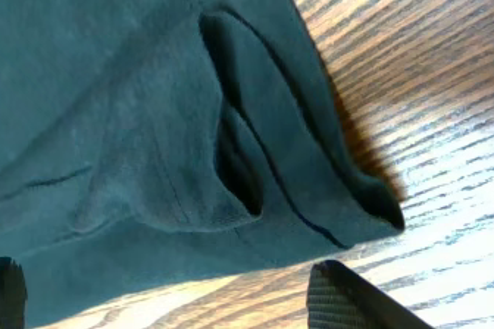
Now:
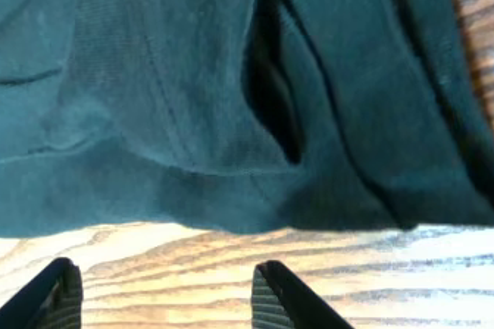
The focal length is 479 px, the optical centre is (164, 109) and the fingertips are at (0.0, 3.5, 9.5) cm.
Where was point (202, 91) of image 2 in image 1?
[193, 172]
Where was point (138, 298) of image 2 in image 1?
out of view
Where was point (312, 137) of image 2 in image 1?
[266, 196]
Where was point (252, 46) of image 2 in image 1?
[220, 141]
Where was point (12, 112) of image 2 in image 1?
[44, 207]
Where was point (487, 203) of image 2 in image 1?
[384, 221]
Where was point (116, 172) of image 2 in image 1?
[134, 245]
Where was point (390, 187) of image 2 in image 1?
[323, 222]
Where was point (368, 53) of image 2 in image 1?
[291, 140]
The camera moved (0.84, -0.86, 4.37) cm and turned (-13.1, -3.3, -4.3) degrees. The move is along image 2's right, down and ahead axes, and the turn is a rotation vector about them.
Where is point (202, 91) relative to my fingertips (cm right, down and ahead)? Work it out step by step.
Match in image 1: (193, 172)
Lens distortion: small
Without the rotation = (193, 172) rotated by (13.1, 3.3, 4.3) degrees = (220, 65)
Disparity in y = 65 - 91 = -26 px
Pixels from centre = 65 - 109 = -44 px
Depth = (focal length × move down - pixels from centre × move ahead) / disparity = (479 × (-0.86) - (-44) × 4.37) / (-26) = (-411.94 - (-192.28)) / (-26) = -219.66 / (-26) = 8.4 cm
Right of the camera = (x - centre x) × depth / focal length = (202 - 164) × 8.4 / 479 = 0.7 cm
Down from the camera = (y - centre y) × depth / focal length = (91 - 109) × 8.4 / 479 = -0.3 cm
From the fingertips = (right, down, depth) - fingertips = (0.7, -0.3, 8.4) - (0.0, 3.5, 9.5) = (0.7, -3.8, -1.1) cm
Would closing now pinch that exact spot? no
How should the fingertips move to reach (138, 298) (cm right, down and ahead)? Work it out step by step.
Match in image 1: out of view, so can't triangulate
Depth by eye ≈ 19.3 cm
Right of the camera = (x - centre x) × depth / focal length = (138 - 164) × 19.3 / 479 = -1.0 cm
Down from the camera = (y - centre y) × depth / focal length = (298 - 109) × 19.3 / 479 = 7.6 cm
From the fingertips = (right, down, depth) - fingertips = (-1.0, 7.6, 19.3) - (0.0, 3.5, 9.5) = (-1.0, 4.1, 9.8) cm
Would closing now pinch that exact spot? no
